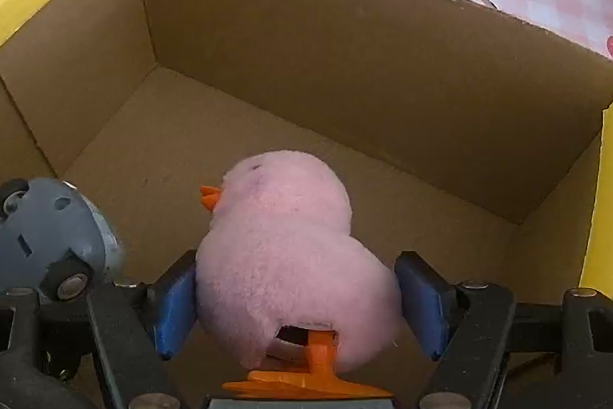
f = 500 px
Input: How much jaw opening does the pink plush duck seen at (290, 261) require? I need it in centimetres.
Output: Width-wise, the pink plush duck seen at (290, 261) comes in at 4.4 cm.
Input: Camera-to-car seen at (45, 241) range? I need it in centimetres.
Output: The car seen at (45, 241) has a depth from the camera of 13.0 cm.
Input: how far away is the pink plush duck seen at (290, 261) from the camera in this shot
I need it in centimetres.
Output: The distance between the lens and the pink plush duck seen at (290, 261) is 11.5 cm.
